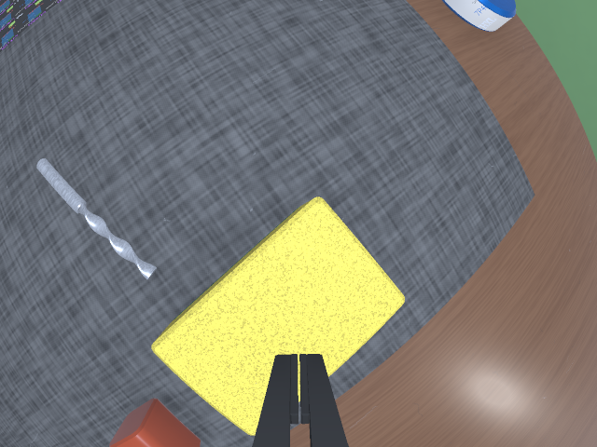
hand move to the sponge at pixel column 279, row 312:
1 cm to the left, 1 cm up and 2 cm forward
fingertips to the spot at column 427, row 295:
11 cm
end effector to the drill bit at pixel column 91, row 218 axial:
5 cm
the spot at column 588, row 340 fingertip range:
38 cm
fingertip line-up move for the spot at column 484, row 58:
16 cm to the right and 16 cm up
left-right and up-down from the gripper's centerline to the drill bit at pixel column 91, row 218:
11 cm to the left and 4 cm up
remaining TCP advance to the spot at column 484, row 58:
13 cm
